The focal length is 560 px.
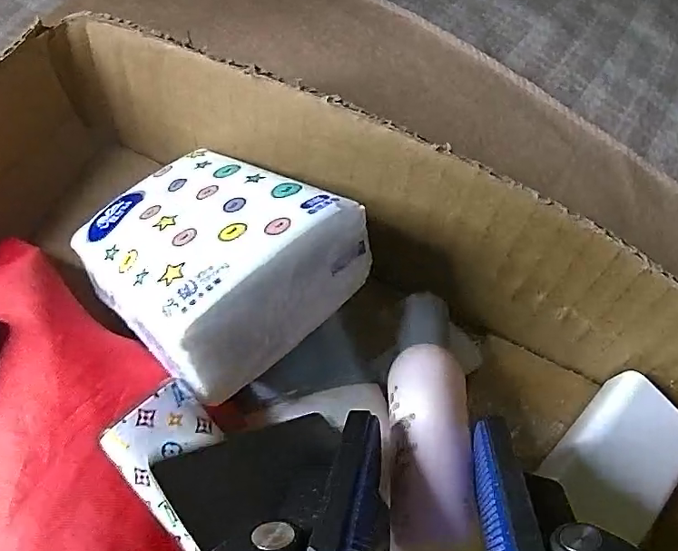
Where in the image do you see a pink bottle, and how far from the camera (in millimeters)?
[431,481], 113 millimeters

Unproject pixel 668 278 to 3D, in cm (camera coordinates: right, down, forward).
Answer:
(8.0, 0.1, 12.0)

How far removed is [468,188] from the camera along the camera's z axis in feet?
0.446

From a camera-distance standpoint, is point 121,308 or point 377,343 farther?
point 377,343

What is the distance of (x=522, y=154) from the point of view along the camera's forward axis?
0.691 ft

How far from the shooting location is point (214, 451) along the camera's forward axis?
0.109 m

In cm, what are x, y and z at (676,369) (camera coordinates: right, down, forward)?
(9.7, 2.8, 13.9)

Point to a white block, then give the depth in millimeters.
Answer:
(624, 463), 132 millimeters

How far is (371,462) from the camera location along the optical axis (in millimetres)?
104

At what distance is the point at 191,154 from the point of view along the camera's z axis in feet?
0.559

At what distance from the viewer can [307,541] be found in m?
0.081

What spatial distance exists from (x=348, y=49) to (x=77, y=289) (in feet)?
0.488

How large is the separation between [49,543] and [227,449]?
0.152ft

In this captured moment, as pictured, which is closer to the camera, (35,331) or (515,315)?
(35,331)

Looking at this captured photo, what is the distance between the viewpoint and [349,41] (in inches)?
9.23

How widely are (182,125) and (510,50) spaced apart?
0.158m

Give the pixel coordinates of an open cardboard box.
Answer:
(515, 227)

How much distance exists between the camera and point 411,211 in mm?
152

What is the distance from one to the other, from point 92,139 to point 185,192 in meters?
0.082

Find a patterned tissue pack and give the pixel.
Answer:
(225, 263)

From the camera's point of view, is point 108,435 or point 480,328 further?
point 480,328

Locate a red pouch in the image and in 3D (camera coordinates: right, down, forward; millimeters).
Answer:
[62, 436], at (-64, 35, 111)
